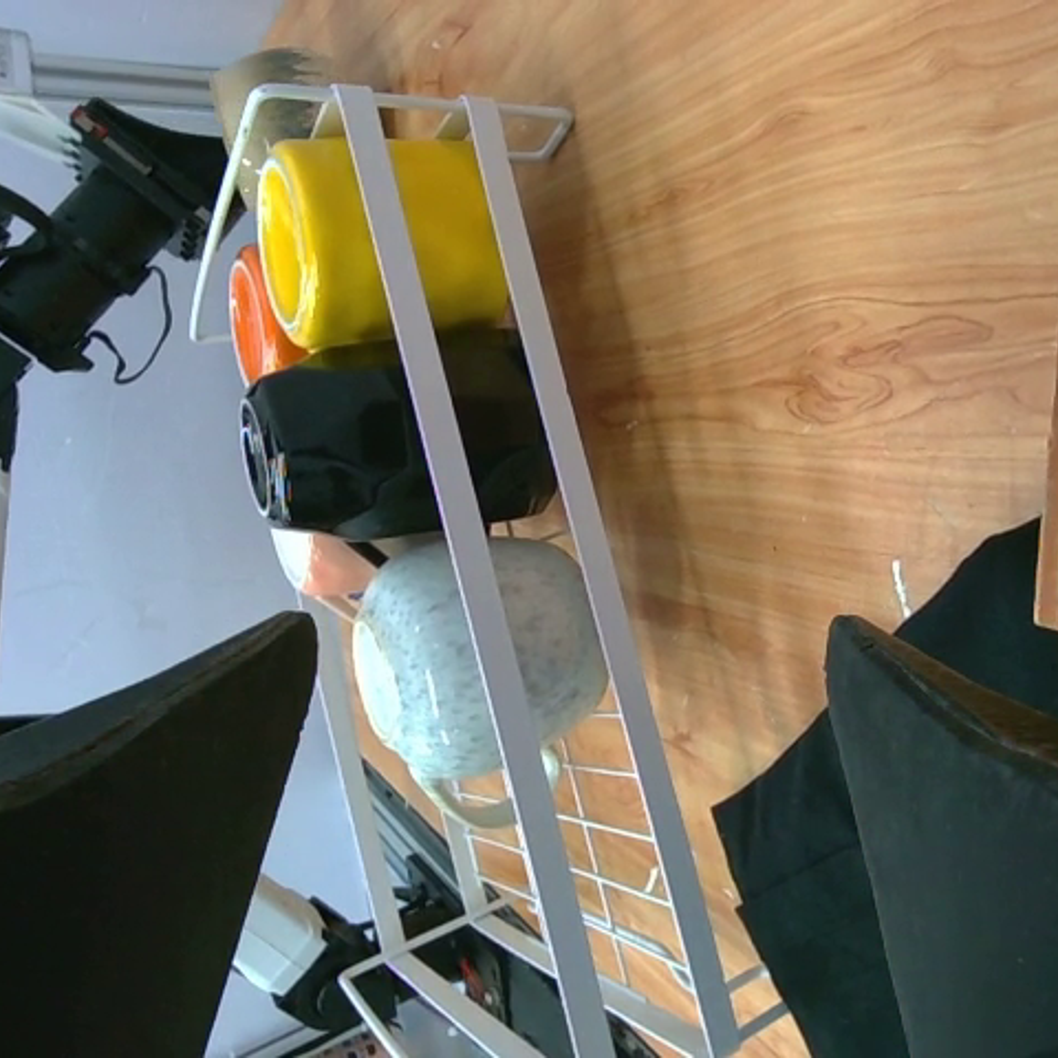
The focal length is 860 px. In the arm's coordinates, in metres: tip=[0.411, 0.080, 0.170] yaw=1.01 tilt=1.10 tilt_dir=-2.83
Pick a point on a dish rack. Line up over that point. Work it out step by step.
Dish rack: at (558, 953)
Spot straight below the gripper: (985, 534)
Offset right in the picture: about -0.097 m
Offset up in the picture: about -0.162 m
Picture right, in the arm's axes = (cos(yaw), sin(yaw)) = (cos(1.01), sin(1.01)) = (0.532, 0.847)
Picture up, in the arm's axes = (-sin(yaw), cos(yaw)) = (-0.847, 0.532)
Move = offset right * picture right + offset up * picture up = -0.097 * (0.532, 0.847) + (-0.162) * (-0.847, 0.532) = (0.086, -0.168) m
New position = tip + move = (0.411, 0.080) + (0.086, -0.168) = (0.497, -0.088) m
Distance to move = sqrt(0.086^2 + (-0.168)^2) = 0.189 m
Already lined up (within 0.02 m)? 0.189 >= 0.02, so no
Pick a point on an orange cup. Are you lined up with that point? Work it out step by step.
Orange cup: at (265, 351)
Spot straight below the gripper: (985, 534)
Offset right in the picture: about -0.311 m
Offset up in the picture: about 0.034 m
Picture right, in the arm's axes = (cos(yaw), sin(yaw)) = (cos(1.01), sin(1.01)) = (0.532, 0.847)
Picture up, in the arm's axes = (-sin(yaw), cos(yaw)) = (-0.847, 0.532)
Move = offset right * picture right + offset up * picture up = -0.311 * (0.532, 0.847) + 0.034 * (-0.847, 0.532) = (-0.194, -0.245) m
New position = tip + move = (0.411, 0.080) + (-0.194, -0.245) = (0.217, -0.165) m
Distance to move = sqrt((-0.194)^2 + (-0.245)^2) = 0.313 m
Lined up (within 0.02 m)? 0.313 >= 0.02, so no
